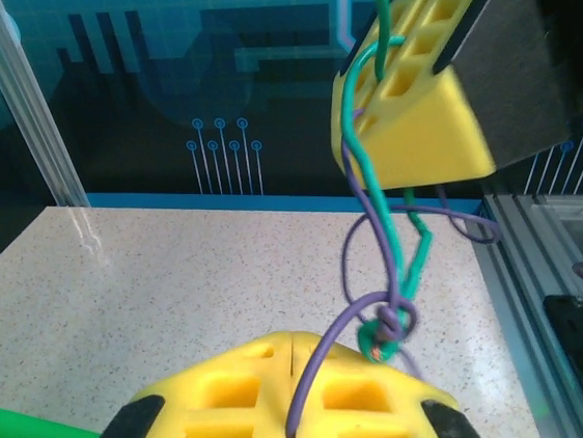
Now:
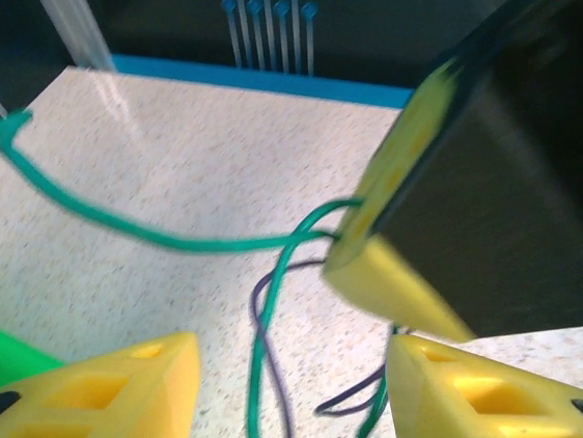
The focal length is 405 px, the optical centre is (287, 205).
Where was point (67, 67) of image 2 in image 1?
[47, 207]
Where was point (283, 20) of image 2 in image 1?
[236, 154]
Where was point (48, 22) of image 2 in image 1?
[34, 171]
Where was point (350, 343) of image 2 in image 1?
hidden
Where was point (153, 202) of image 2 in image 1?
[140, 309]
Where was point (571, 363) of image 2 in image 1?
[500, 381]
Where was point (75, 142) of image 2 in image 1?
[61, 268]
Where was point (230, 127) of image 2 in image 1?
[201, 240]
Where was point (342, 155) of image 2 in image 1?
[297, 251]
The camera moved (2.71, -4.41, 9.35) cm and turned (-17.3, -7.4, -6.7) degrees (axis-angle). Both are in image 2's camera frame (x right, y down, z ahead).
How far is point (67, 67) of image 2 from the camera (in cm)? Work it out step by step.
In image 1: (47, 207)
Lens distortion: small
With the camera's turn undone = (47, 207) rotated by (17.3, 7.4, 6.7) degrees = (111, 60)
Disparity in x = 111 - 67 = 44 px
Pixels from centre = 111 - 287 = -176 px
Depth = (focal length · move right - pixels from centre · move ahead) / disparity = (405 · 2.71 - (-176) · 9.35) / 44 = (1097.55 - (-1645.6)) / 44 = 2743.15 / 44 = 62.3 cm
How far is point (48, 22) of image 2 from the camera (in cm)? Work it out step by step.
In image 1: (34, 171)
Lens distortion: small
With the camera's turn undone = (34, 171) rotated by (17.3, 7.4, 6.7) degrees = (97, 20)
Disparity in x = 97 - 48 = 49 px
Pixels from centre = 97 - 287 = -190 px
Depth = (focal length · move right - pixels from centre · move ahead) / disparity = (405 · 2.71 - (-190) · 9.35) / 49 = (1097.55 - (-1776.5)) / 49 = 2874.05 / 49 = 58.7 cm
